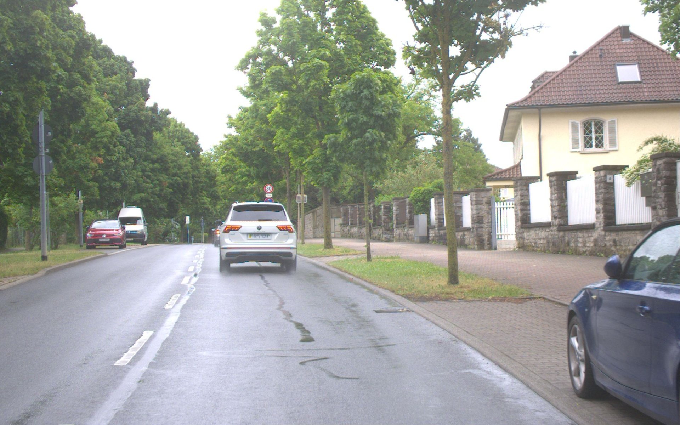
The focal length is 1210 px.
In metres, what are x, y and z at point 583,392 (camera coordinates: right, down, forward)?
(1.78, 1.33, 8.79)

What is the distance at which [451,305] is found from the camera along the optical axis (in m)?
17.5

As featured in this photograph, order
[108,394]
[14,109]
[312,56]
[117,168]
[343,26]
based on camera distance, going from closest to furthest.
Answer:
[108,394] < [14,109] < [312,56] < [343,26] < [117,168]

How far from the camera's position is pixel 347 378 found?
10514 mm

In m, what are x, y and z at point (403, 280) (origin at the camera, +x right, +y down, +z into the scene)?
(1.21, 1.33, 22.50)

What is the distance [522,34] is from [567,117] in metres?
41.9

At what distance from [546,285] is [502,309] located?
3140mm

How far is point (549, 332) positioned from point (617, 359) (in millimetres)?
5695

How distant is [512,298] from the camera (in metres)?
17.8

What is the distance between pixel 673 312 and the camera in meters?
6.85

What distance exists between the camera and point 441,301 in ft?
60.6

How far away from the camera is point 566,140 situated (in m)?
59.4

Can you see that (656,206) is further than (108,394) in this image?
Yes

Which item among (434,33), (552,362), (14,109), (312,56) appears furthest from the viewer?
(312,56)

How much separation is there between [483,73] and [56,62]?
12.9 m

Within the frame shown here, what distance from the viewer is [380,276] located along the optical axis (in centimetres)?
2437

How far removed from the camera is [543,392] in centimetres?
947

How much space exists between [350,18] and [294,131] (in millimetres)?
12185

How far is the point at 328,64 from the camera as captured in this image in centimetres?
3815

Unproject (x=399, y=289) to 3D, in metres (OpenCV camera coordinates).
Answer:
(1.07, 1.39, 20.86)

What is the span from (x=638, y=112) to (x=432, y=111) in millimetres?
19337

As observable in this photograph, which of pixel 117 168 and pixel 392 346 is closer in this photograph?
pixel 392 346

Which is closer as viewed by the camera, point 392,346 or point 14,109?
point 392,346
